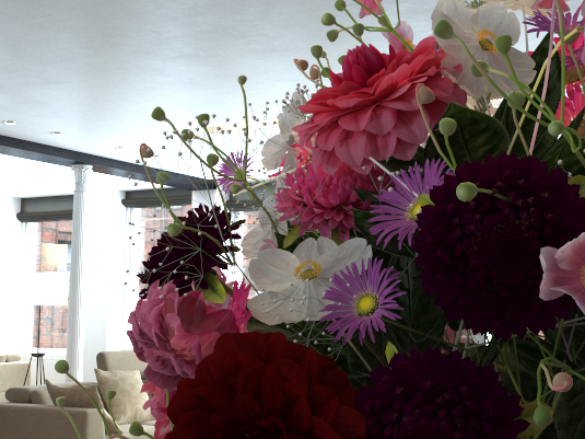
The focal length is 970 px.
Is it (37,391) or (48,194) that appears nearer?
(37,391)

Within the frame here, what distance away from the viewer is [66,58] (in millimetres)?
6750

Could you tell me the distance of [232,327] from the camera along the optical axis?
20.3 inches

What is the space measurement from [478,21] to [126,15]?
5455mm

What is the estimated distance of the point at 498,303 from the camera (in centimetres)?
38

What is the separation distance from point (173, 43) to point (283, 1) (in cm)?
115

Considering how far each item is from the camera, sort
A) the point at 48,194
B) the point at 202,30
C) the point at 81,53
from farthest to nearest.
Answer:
the point at 48,194
the point at 81,53
the point at 202,30

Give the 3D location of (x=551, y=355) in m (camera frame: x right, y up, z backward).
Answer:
(0.15, -0.08, -0.56)

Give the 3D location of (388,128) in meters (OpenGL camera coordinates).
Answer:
(0.05, 0.04, -0.47)

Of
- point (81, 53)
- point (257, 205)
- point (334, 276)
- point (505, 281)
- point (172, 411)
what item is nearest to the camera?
point (505, 281)

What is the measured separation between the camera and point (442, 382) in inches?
15.2

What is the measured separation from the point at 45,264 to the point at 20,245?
0.56 meters

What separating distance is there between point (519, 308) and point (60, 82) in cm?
739

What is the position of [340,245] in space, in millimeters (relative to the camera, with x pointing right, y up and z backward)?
(26, -14, -512)

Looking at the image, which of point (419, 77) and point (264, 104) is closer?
point (419, 77)

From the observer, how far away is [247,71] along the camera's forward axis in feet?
23.0

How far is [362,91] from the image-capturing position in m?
0.49

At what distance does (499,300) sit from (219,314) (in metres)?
0.18

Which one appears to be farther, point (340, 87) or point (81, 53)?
point (81, 53)

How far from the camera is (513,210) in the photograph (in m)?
0.38

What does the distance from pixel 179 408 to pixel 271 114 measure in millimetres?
8146

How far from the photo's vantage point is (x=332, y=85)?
21.1 inches

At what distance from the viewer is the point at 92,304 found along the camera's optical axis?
13.8 meters
